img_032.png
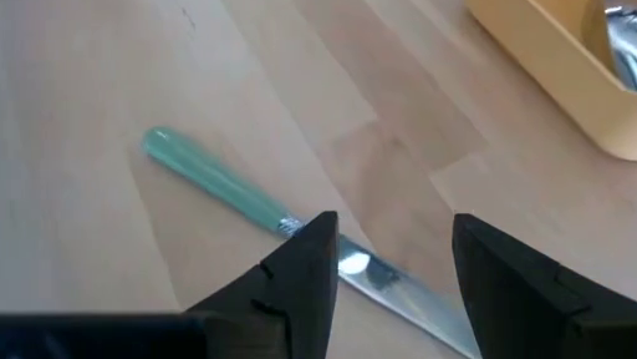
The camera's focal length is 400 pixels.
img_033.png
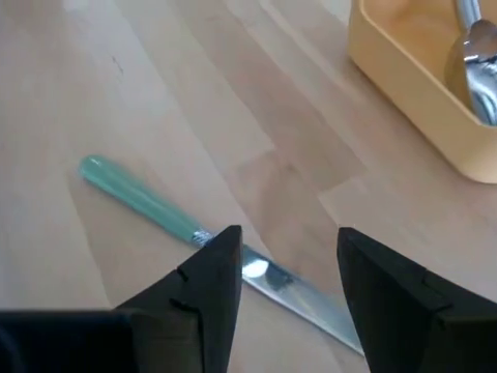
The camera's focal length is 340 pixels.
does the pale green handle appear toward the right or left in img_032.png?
Left
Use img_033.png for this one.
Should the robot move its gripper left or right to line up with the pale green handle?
Left
